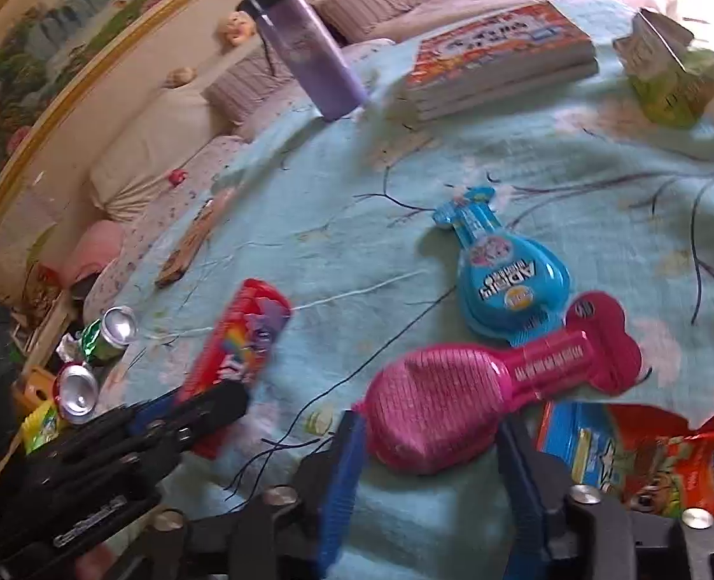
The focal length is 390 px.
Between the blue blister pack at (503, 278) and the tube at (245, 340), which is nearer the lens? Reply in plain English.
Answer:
The blue blister pack is closer.
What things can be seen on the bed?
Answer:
There is a pink pack, a blue pack, a red tube, a purple bottle, a stack of books, some cans and some colourful wrappers.
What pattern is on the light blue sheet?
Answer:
Branches and flowers
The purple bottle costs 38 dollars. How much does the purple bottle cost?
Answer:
The purple bottle costs 38 dollars.
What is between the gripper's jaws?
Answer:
A pink plastic pack with a rounded body and a narrow handle is between the jaws.
